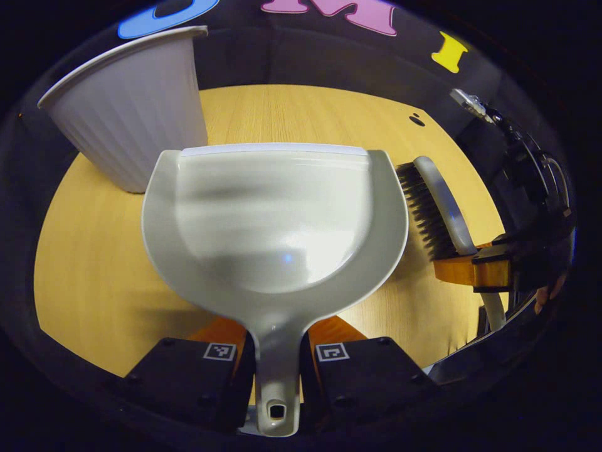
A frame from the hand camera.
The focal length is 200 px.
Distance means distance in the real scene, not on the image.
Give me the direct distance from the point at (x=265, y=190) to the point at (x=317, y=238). roughly 59 millimetres
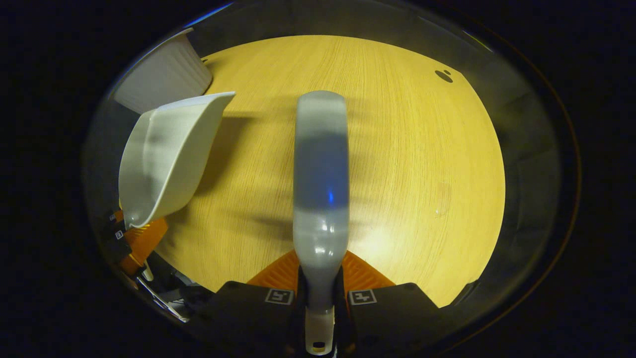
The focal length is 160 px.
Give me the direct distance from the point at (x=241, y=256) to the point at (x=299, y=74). roughly 305 millimetres
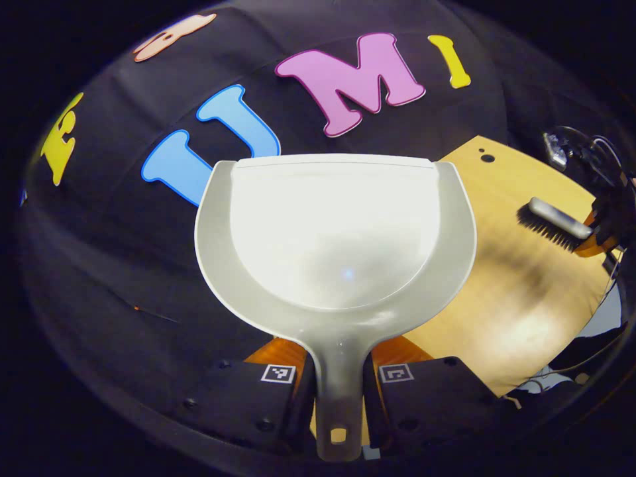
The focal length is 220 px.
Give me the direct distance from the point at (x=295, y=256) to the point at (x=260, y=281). roughly 35 millimetres
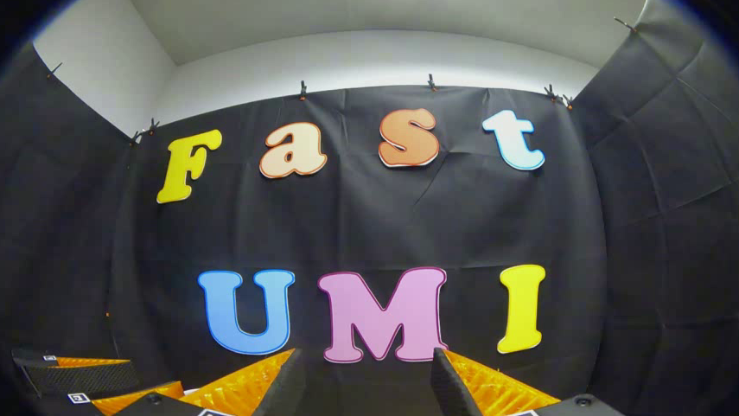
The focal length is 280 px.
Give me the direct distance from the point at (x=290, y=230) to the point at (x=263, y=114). roughly 424 millimetres
